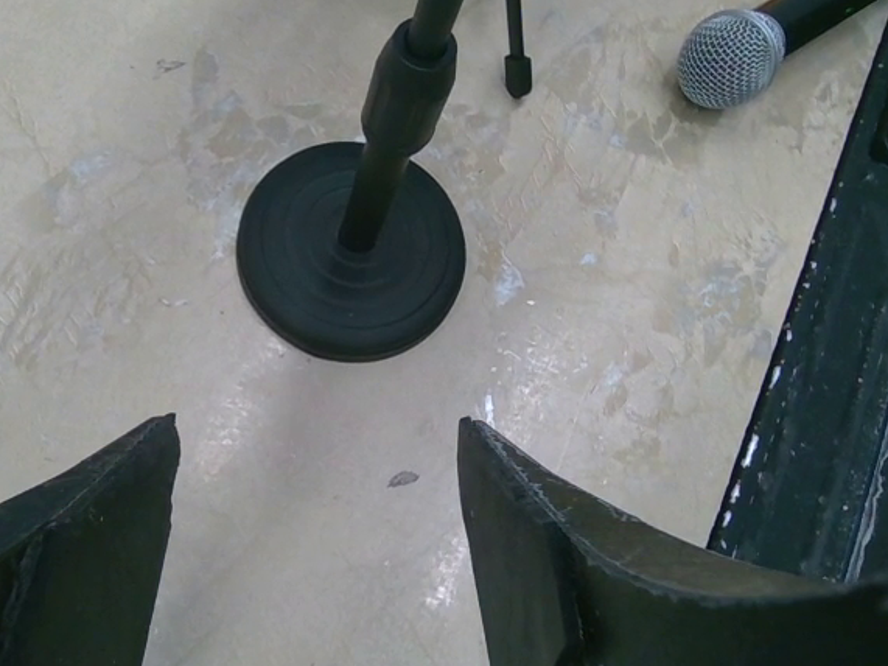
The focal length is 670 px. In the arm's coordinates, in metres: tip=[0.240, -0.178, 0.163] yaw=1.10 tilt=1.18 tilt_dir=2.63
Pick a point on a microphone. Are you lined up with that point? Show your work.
Microphone: pixel (737, 44)
Going straight down, the gripper lands at: (292, 495)
Error right in the picture ~ 0.221 m
Error up in the picture ~ 0.225 m
Picture right, in the arm's axes = (cos(yaw), sin(yaw)) = (cos(1.10), sin(1.10)) = (0.454, 0.891)
Picture up, in the arm's axes = (-sin(yaw), cos(yaw)) = (-0.891, 0.454)
Move = error right * picture right + error up * picture up = 0.221 * (0.454, 0.891) + 0.225 * (-0.891, 0.454) = (-0.100, 0.299) m
New position = tip + move = (0.240, -0.178) + (-0.100, 0.299) = (0.140, 0.121) m
Distance to move = sqrt((-0.100)**2 + 0.299**2) = 0.315 m
Lined up (within 0.02 m)? 0.315 >= 0.02, so no
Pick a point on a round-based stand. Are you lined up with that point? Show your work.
Round-based stand: pixel (353, 305)
Going straight down, the gripper lands at: (292, 495)
Error right in the picture ~ 0.025 m
Error up in the picture ~ 0.085 m
Picture right, in the arm's axes = (cos(yaw), sin(yaw)) = (cos(1.10), sin(1.10)) = (0.454, 0.891)
Picture up, in the arm's axes = (-sin(yaw), cos(yaw)) = (-0.891, 0.454)
Move = error right * picture right + error up * picture up = 0.025 * (0.454, 0.891) + 0.085 * (-0.891, 0.454) = (-0.064, 0.061) m
New position = tip + move = (0.240, -0.178) + (-0.064, 0.061) = (0.176, -0.117) m
Distance to move = sqrt((-0.064)**2 + 0.061**2) = 0.088 m
Lined up (within 0.02 m)? 0.088 >= 0.02, so no
